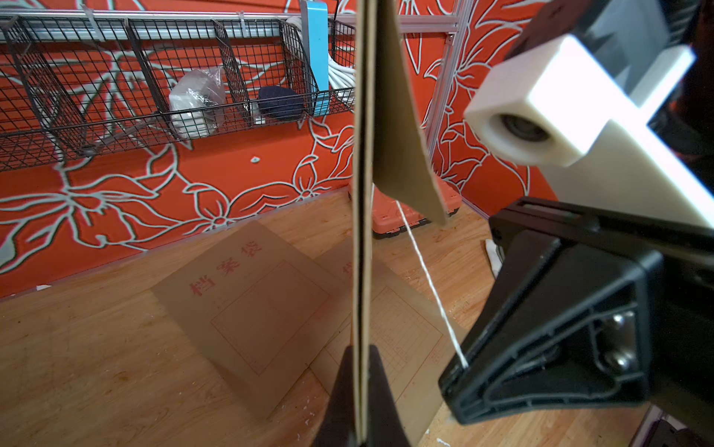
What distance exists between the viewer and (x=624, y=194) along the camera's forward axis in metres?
0.10

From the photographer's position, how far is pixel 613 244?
0.310 ft

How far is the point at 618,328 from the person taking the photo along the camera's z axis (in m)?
0.09

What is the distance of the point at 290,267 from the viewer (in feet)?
1.78

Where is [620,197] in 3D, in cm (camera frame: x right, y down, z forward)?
(10.2, -0.7, 9.8)

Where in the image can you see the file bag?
(404,155)

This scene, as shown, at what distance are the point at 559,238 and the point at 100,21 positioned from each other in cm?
55.9

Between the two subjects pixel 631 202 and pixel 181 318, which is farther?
pixel 181 318

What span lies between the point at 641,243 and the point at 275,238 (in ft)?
1.95

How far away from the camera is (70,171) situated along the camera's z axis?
435mm

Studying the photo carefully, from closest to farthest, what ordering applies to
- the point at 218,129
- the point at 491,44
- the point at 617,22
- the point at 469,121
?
the point at 617,22, the point at 469,121, the point at 218,129, the point at 491,44

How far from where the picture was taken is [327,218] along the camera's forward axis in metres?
0.66

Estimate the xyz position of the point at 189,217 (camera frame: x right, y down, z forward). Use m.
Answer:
(-0.403, 0.003, 0.587)

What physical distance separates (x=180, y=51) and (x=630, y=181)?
57.3 centimetres

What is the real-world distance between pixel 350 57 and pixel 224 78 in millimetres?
285

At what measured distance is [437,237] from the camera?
63.9cm

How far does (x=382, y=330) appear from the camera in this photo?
458 millimetres

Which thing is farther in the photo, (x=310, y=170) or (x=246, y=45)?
(x=310, y=170)
